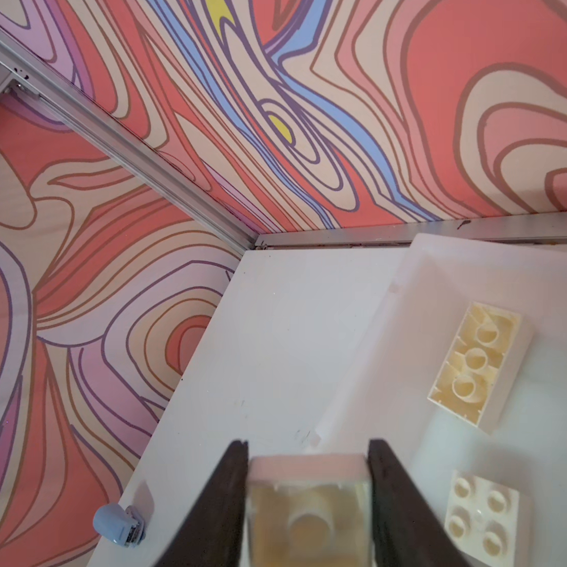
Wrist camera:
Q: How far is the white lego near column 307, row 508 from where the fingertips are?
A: Around 1.5 cm.
